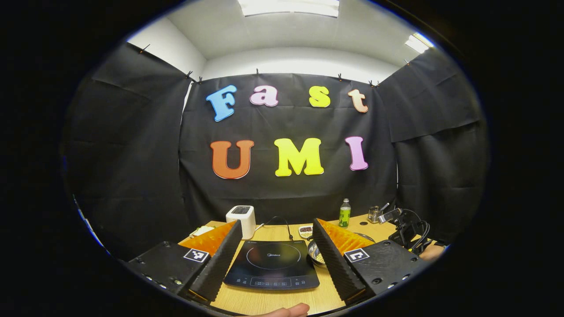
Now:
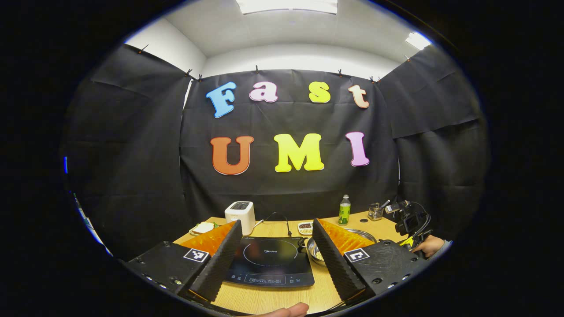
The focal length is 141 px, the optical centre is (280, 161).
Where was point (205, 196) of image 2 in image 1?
[204, 200]
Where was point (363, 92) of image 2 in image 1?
[362, 97]
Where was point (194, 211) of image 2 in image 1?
[193, 215]
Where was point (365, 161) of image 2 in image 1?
[364, 165]
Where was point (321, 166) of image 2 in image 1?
[321, 170]
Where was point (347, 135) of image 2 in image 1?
[346, 140]
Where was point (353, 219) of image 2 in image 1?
[353, 222]
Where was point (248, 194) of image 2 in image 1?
[248, 198]
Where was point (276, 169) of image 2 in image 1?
[277, 173]
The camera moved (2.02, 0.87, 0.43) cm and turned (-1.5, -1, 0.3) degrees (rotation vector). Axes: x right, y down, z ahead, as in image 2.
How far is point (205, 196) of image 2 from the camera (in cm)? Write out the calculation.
Same point in image 1: (204, 200)
Lens distortion: too large to triangulate
Estimated depth ≈ 96.5 cm
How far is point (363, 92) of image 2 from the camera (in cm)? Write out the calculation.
Same point in image 1: (362, 97)
Lens distortion: too large to triangulate
Estimated depth ≈ 111.7 cm
